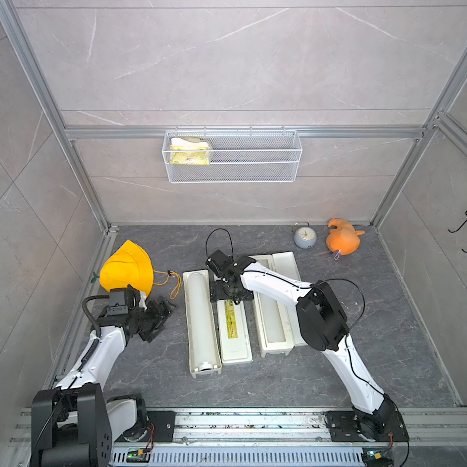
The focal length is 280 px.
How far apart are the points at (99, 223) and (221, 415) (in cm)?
90.0
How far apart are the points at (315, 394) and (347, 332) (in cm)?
29.6
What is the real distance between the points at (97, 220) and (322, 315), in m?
1.005
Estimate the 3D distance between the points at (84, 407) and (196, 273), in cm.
61.2
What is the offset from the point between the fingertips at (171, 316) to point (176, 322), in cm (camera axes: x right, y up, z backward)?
0.4, -3.5, -7.1
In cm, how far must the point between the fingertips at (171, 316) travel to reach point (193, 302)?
8.7
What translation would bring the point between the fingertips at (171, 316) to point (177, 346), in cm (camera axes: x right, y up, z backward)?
1.5, -10.1, -2.0
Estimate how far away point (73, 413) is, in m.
0.448
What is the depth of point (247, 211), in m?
1.213
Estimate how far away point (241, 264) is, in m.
0.744
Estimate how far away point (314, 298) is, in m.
0.628
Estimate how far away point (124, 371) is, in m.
0.847
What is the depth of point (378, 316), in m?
0.961
